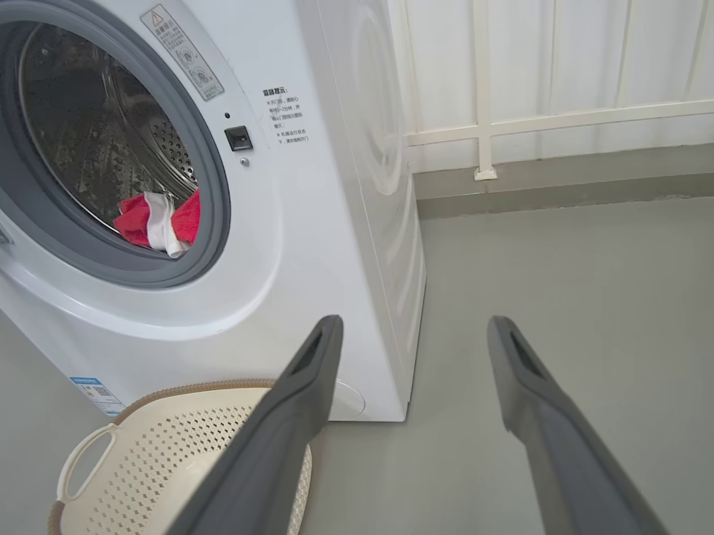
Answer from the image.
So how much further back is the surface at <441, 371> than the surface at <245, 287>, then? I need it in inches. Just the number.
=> 6.3
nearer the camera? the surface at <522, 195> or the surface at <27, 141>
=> surface at <27, 141>
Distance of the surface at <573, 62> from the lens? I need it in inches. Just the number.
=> 36.9
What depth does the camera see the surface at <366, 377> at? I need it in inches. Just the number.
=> 19.5
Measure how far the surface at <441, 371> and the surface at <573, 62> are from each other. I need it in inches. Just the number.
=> 36.8
